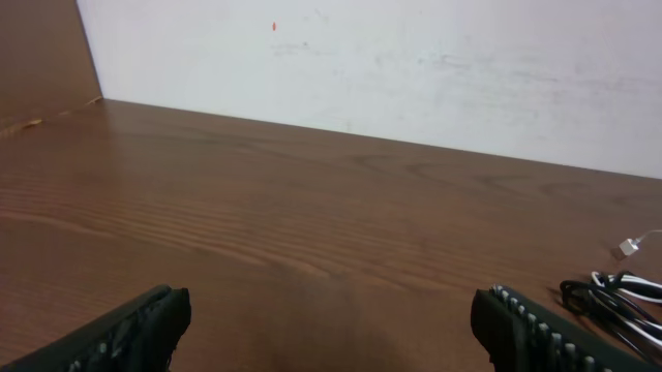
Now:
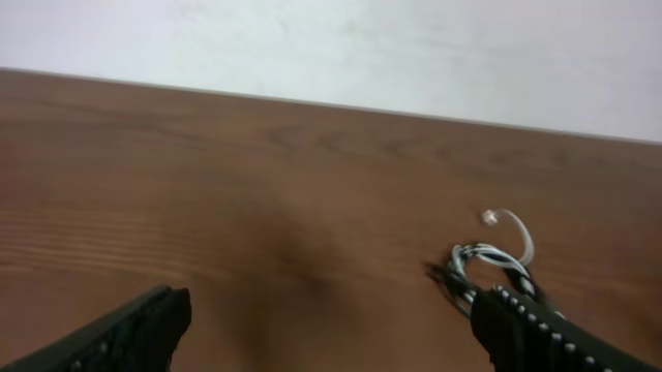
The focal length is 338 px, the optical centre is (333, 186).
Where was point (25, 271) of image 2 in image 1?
[113, 236]
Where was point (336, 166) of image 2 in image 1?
[427, 190]
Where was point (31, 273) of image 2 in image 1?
[118, 239]
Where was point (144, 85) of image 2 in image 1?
[245, 120]
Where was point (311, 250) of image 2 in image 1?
[404, 258]
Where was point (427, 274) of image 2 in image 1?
[555, 301]
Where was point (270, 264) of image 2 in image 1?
[356, 264]
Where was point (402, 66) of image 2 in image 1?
[495, 102]
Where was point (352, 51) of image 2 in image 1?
[442, 86]
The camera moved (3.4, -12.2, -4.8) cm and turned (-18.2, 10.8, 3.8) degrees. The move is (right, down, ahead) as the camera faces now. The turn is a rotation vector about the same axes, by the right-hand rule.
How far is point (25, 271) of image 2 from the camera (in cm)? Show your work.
Same point in image 1: (113, 236)
Lens distortion: small
Without the rotation = (113, 236) rotated by (18.2, -10.8, -3.8) degrees = (10, 146)
Parallax in y = 146 - 271 = -125 px
Pixels from centre = 146 - 186 = -40 px
Depth = (focal length * move down - pixels from centre * move ahead) / parallax = (338 * (-12.2) - (-40) * (-4.8)) / (-125) = (-4123.6 - 192) / (-125) = -4315.6 / (-125) = 34.5 cm
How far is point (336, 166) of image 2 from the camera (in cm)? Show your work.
Same point in image 1: (427, 190)
Lens distortion: small
Without the rotation = (427, 190) rotated by (18.2, -10.8, -3.8) degrees = (360, 76)
Parallax in y = 76 - 166 = -90 px
Pixels from centre = 76 - 186 = -110 px
Depth = (focal length * move down - pixels from centre * move ahead) / parallax = (338 * (-12.2) - (-110) * (-4.8)) / (-90) = (-4123.6 - 528) / (-90) = -4651.6 / (-90) = 51.7 cm
